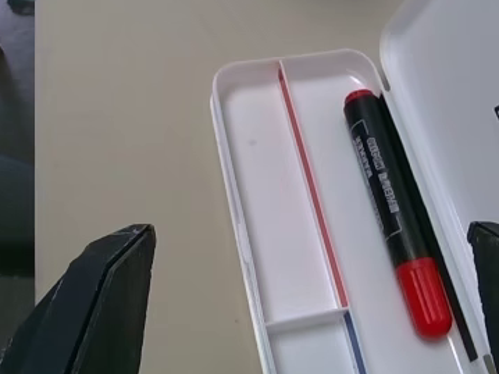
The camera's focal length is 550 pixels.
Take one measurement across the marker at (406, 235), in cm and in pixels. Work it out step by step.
Real size ≈ 12.0 cm
Opposite edges: (360, 90), (438, 337)
Size in pixels = √((438 − 360)² + (337 − 90)²) = 259 px
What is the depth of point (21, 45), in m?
1.29
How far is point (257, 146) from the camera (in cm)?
26.4
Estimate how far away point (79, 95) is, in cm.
27.4
